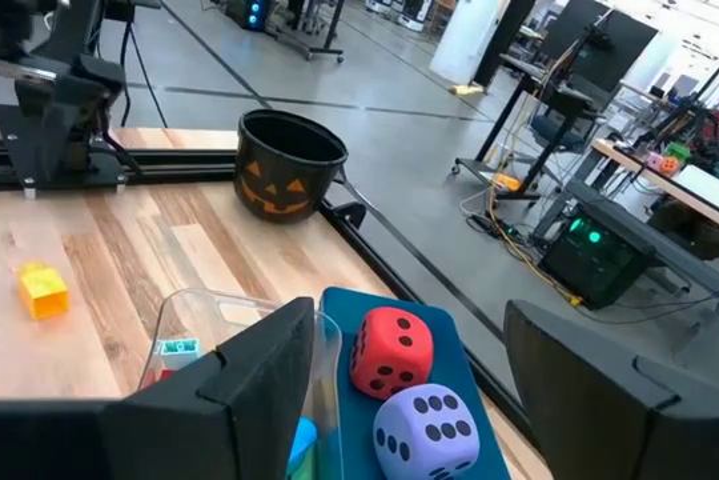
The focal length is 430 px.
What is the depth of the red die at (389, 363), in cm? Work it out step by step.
Physical size: about 10.7 cm
Endpoints: (378, 398), (407, 312)
Size in pixels = sqrt((407 - 378)^2 + (398 - 312)^2) = 91 px
Distance from the camera = focal length * physical size / size in pixels = 430 * 10.7 / 91 = 50.6 cm
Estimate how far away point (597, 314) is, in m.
2.877
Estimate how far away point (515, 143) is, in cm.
427.8
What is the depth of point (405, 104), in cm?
513.1
